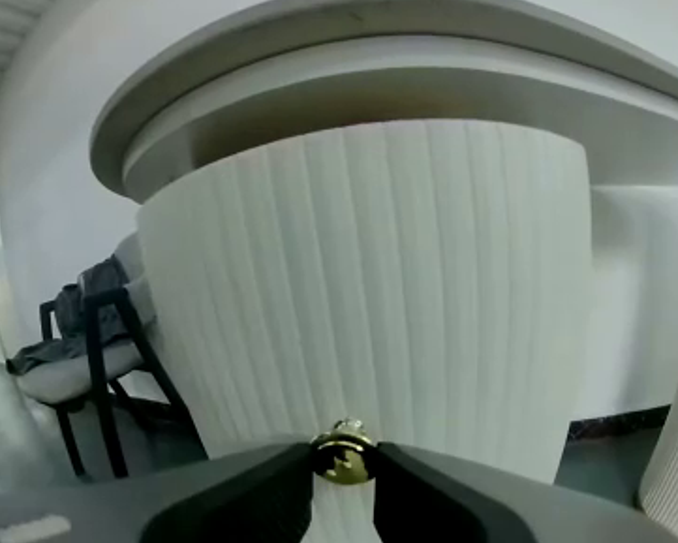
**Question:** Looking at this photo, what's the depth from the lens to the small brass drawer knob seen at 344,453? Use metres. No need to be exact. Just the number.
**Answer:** 0.09

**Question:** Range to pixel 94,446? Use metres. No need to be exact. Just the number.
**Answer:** 0.81

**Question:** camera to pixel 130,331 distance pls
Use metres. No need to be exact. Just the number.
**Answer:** 0.62

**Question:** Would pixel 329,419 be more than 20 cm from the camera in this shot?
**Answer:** No

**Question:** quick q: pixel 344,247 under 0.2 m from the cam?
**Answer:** Yes

